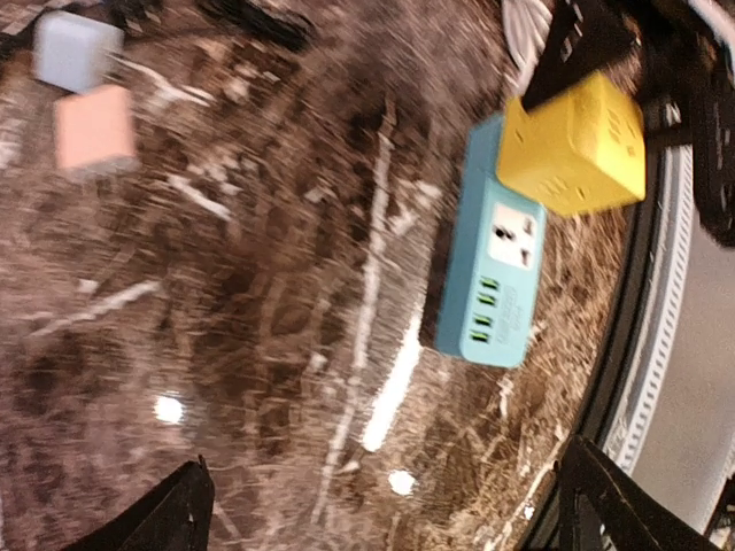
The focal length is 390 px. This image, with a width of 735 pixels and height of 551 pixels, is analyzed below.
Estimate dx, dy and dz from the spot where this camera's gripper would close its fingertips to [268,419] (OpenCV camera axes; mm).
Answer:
(-54, 27, 120)

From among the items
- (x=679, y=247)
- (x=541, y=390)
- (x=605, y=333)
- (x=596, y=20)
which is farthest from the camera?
(x=679, y=247)

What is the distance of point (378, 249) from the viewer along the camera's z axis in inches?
9.20

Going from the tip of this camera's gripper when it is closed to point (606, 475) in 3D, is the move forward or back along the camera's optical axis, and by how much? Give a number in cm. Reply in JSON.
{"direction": "back", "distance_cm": 2.2}

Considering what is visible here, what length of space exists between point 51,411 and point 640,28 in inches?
14.92

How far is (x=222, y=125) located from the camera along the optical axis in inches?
8.23

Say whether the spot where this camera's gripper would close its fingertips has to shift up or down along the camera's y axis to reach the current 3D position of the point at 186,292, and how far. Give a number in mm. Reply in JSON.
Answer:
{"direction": "up", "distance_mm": 46}

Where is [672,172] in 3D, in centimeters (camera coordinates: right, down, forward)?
(35.0, -11.6, 33.1)

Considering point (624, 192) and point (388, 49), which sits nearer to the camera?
point (624, 192)

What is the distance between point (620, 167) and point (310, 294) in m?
0.18

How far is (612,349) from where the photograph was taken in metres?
0.29

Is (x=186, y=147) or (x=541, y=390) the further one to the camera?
(x=541, y=390)

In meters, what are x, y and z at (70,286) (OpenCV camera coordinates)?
(-0.162, 0.005, 0.182)

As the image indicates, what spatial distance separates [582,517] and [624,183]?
149 millimetres

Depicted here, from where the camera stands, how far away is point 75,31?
14.5 cm

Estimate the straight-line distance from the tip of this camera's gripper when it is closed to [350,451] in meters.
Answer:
0.14

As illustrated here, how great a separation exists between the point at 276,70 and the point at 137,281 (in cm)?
15.0

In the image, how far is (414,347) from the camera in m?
0.24

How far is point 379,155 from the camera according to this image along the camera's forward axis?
0.773 feet

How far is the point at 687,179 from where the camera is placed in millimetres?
342

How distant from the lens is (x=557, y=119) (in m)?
0.16

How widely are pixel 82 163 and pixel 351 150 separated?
0.15 metres

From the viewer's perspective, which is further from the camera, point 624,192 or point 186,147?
point 186,147

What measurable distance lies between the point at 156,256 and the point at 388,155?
0.15m

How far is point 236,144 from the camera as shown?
0.692ft

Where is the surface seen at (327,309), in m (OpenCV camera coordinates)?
(-0.017, 0.018, 0.224)

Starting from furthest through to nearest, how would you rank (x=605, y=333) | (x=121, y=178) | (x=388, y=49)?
(x=605, y=333) > (x=388, y=49) > (x=121, y=178)
